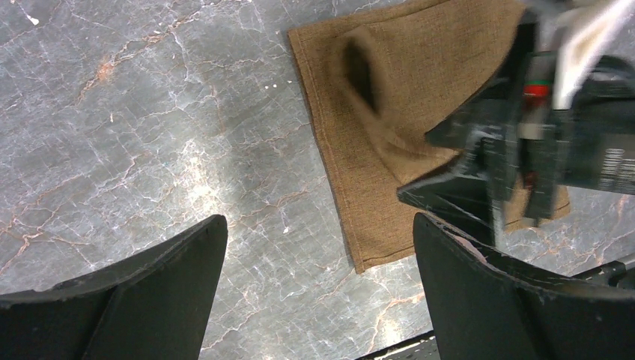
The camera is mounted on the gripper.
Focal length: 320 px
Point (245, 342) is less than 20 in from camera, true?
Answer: yes
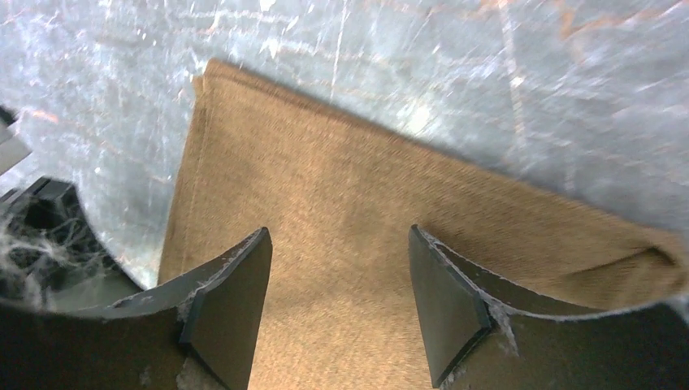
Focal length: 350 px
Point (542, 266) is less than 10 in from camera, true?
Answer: yes
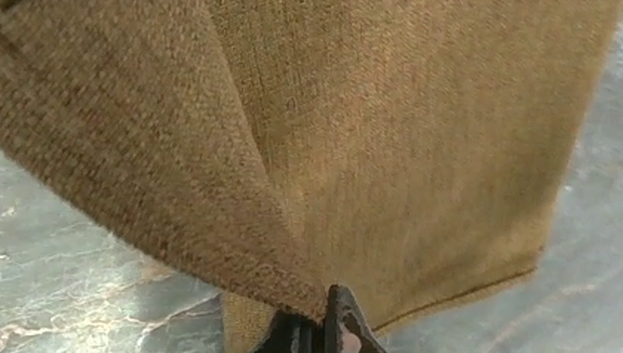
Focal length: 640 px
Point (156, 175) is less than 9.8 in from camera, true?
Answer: yes
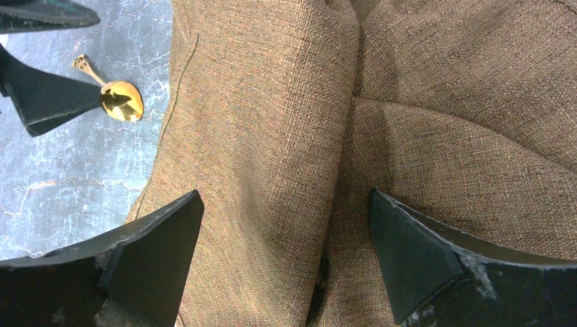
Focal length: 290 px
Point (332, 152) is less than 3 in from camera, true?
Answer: no
